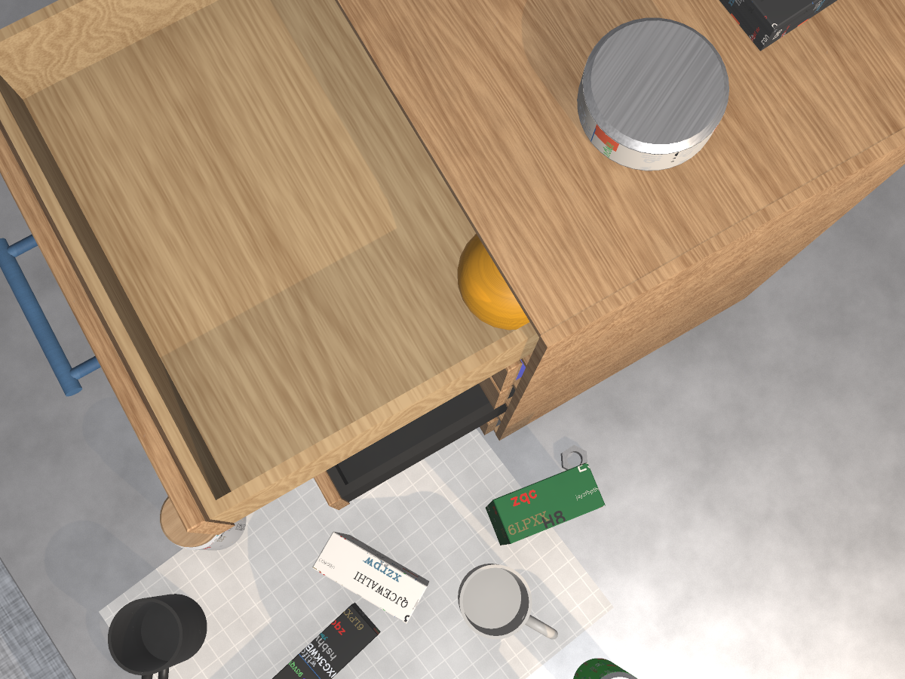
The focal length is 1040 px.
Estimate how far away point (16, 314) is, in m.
1.123
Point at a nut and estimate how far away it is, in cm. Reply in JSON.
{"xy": [573, 450], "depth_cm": 108.6}
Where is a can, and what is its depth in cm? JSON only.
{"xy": [652, 93], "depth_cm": 59.8}
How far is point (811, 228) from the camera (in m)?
0.815
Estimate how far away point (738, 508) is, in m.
1.090
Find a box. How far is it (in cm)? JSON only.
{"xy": [544, 504], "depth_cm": 92.3}
